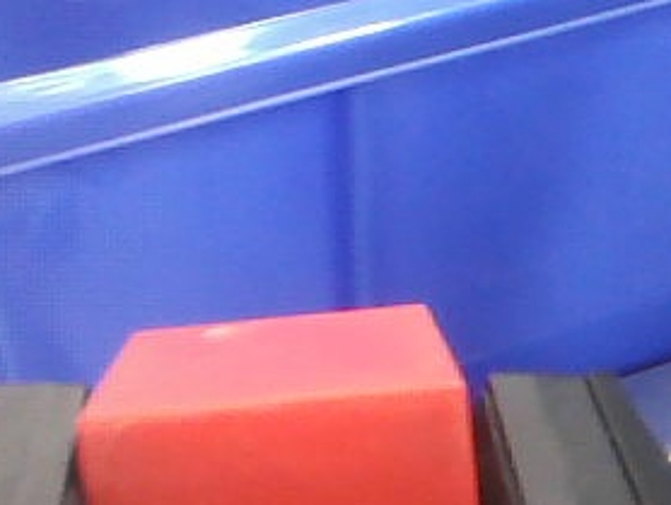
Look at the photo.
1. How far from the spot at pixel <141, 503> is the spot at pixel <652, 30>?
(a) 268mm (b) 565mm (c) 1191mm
a
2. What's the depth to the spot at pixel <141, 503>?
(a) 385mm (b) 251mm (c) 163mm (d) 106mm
d
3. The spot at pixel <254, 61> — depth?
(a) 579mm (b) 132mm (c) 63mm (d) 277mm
d
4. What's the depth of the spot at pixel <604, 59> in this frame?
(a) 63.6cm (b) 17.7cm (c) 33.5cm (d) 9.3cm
c
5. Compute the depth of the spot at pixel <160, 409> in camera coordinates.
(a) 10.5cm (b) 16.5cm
a
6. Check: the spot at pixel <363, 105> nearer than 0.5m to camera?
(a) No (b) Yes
b
